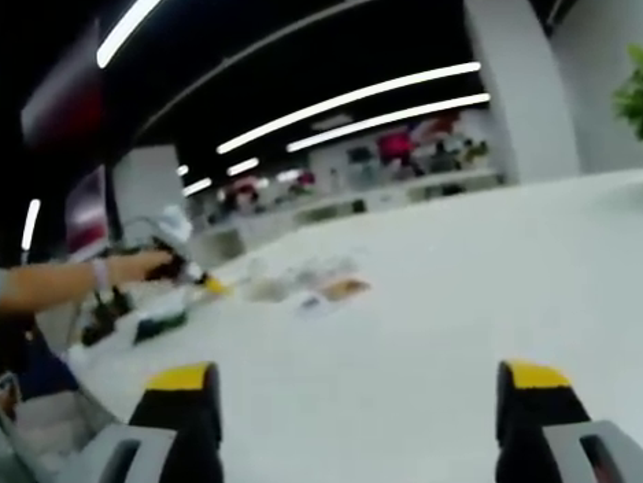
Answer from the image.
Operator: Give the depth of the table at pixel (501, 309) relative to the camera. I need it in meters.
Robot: 0.250
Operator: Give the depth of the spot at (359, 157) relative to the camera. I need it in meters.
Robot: 5.517
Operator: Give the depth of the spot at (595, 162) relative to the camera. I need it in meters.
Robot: 2.272
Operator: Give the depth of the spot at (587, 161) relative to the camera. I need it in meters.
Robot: 2.382
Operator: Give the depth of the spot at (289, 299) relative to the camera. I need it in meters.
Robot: 0.465
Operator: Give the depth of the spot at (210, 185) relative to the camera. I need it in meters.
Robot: 5.566
